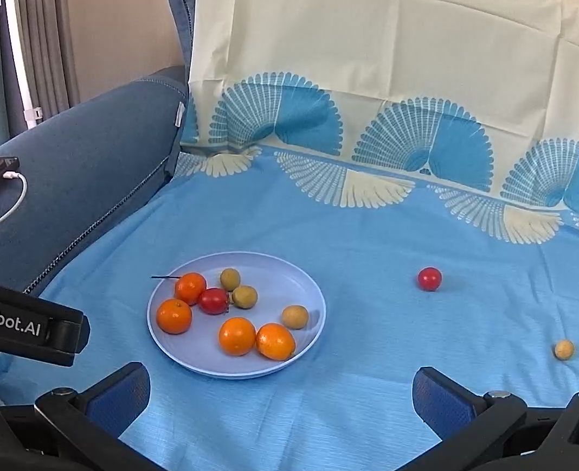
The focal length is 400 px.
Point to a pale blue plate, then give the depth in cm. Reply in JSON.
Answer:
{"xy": [198, 364], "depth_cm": 38.6}

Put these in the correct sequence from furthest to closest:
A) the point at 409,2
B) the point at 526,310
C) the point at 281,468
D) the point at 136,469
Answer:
the point at 409,2, the point at 526,310, the point at 281,468, the point at 136,469

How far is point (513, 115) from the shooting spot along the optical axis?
66.0 centimetres

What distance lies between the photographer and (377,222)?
2.054 feet

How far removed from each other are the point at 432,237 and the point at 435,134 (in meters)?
0.227

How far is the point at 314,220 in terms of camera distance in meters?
0.624

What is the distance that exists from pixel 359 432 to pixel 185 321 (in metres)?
0.212

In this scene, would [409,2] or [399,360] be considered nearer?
[399,360]

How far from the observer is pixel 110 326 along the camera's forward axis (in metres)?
0.413

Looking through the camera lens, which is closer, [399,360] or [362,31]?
[399,360]

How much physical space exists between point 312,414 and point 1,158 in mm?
470

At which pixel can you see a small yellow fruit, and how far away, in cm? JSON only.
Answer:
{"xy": [563, 349], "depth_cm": 39.6}

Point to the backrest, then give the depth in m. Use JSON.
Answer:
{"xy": [394, 71], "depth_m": 0.682}

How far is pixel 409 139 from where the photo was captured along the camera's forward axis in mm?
722

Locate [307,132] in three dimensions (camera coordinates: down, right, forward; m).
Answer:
(-0.195, 0.033, 0.755)

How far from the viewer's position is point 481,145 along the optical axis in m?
0.695

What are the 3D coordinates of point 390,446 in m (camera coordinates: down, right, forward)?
(0.187, 0.092, 0.321)

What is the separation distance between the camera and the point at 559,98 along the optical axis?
619 mm

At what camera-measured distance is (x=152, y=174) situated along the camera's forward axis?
2.250 feet

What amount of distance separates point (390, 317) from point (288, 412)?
0.583 feet

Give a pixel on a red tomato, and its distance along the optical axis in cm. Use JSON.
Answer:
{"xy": [214, 300], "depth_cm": 44.2}
